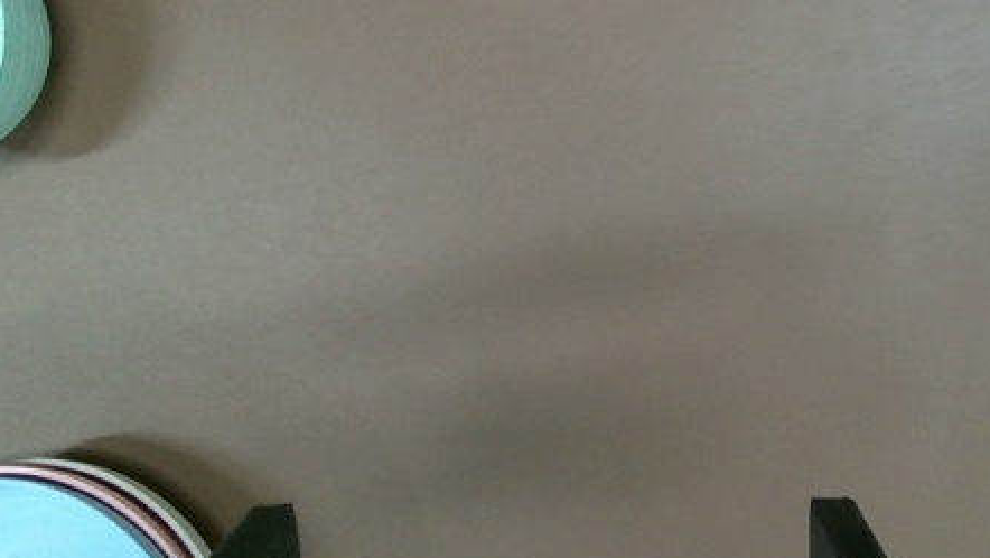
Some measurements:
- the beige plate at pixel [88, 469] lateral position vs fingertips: Left 24 centimeters.
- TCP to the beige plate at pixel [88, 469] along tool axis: 24 centimeters.
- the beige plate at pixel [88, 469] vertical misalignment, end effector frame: Down 10 centimeters.
